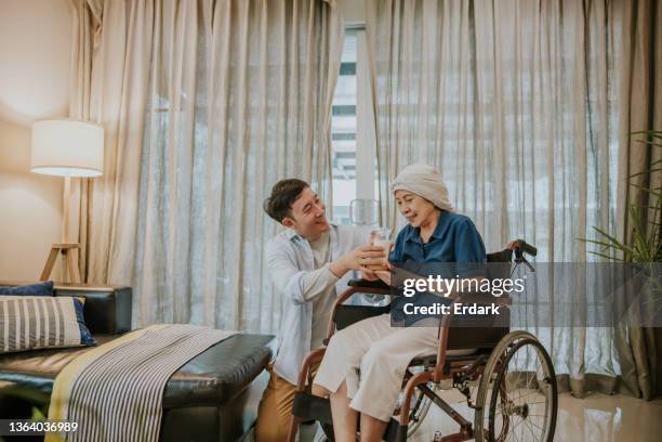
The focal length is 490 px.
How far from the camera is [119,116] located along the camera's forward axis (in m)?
3.26

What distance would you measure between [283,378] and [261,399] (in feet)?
0.65

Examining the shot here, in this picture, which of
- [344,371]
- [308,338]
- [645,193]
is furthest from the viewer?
[645,193]

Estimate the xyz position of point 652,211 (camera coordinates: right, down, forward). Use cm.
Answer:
(184, -5, 282)

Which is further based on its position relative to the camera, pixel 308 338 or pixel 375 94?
pixel 375 94

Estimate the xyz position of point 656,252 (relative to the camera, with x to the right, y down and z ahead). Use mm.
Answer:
(1601, 157, 2432)

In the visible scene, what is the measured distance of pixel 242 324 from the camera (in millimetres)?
3107

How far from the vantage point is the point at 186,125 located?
10.5ft

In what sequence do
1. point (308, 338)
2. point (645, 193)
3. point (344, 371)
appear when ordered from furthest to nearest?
1. point (645, 193)
2. point (308, 338)
3. point (344, 371)

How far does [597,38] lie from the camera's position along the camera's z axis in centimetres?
290

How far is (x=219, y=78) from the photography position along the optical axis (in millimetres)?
3182

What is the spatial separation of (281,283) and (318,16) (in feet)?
6.26

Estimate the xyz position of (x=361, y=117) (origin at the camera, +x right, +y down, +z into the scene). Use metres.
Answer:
(0.20, -0.67, 3.19)

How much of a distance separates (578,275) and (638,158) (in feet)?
2.44

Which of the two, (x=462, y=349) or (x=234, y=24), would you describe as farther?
(x=234, y=24)

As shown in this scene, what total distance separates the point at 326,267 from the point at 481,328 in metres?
0.60

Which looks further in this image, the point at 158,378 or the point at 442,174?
the point at 442,174

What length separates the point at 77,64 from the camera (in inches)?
130

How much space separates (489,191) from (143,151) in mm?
2235

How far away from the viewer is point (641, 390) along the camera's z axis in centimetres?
273

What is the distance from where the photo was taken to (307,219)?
6.77ft

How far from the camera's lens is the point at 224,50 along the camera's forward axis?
3158 millimetres

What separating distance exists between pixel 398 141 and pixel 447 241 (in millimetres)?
1419
